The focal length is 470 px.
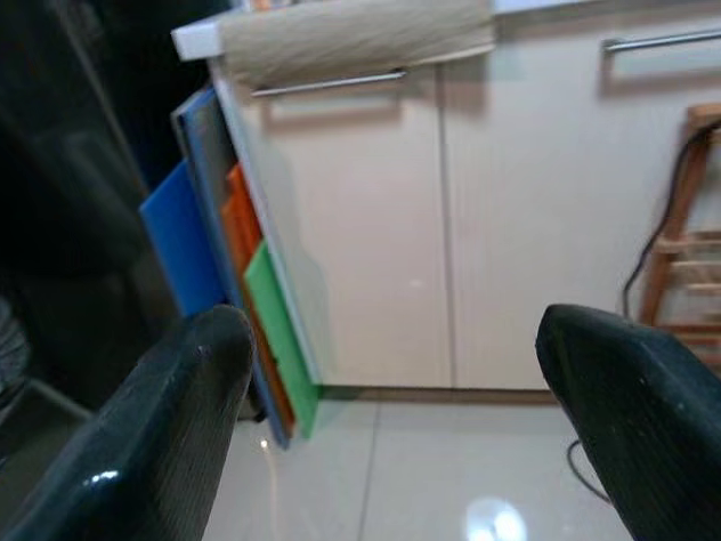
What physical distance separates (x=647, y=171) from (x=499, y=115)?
0.205 metres

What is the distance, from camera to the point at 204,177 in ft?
2.151

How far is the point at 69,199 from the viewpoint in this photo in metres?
0.791

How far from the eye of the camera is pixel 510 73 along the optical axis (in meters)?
0.550

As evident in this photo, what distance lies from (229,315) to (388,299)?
717 millimetres

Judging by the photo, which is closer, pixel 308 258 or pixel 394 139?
pixel 394 139

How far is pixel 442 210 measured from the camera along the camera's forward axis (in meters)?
0.683

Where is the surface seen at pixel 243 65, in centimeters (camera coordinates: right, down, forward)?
(-14.9, -26.1, 59.1)

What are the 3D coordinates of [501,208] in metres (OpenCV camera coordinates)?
(0.201, -0.088, 0.663)

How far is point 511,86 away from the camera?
0.560m

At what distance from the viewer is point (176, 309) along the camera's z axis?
34.40 inches

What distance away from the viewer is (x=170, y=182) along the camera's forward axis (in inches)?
26.80

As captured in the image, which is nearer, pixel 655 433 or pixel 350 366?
pixel 655 433

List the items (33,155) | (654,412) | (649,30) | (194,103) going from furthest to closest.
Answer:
1. (33,155)
2. (194,103)
3. (649,30)
4. (654,412)

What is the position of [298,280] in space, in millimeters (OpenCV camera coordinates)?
(-110, 18, 819)

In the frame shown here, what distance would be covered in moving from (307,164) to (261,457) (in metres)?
0.553

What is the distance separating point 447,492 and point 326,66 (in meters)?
0.724

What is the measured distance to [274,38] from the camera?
0.566 meters

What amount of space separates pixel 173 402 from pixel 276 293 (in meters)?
0.777

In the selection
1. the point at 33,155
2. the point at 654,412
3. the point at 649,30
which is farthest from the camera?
the point at 33,155

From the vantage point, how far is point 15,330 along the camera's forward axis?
3.074 ft

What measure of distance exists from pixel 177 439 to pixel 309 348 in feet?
2.867

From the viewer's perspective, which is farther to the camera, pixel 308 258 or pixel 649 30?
pixel 308 258
